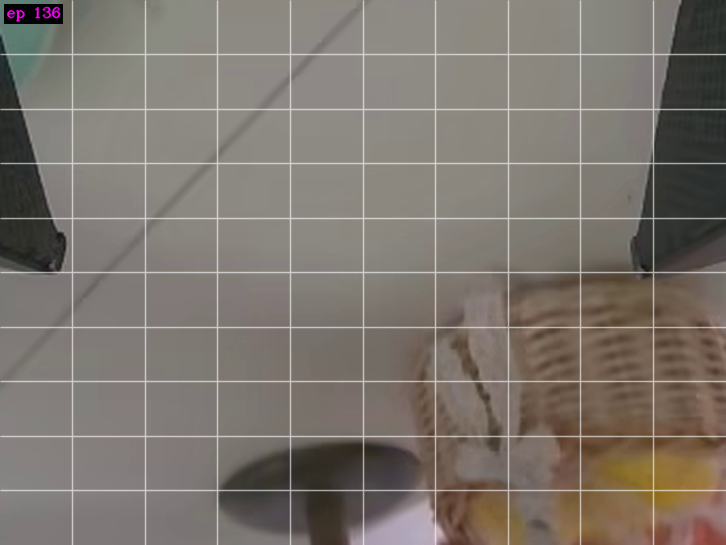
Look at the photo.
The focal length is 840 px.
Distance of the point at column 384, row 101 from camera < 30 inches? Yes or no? yes
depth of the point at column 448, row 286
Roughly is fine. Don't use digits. eighteen inches
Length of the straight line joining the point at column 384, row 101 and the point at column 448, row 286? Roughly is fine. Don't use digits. six inches
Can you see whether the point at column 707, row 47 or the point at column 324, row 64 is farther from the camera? the point at column 324, row 64
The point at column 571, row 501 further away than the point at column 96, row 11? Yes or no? yes
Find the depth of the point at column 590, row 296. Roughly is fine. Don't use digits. eighteen inches
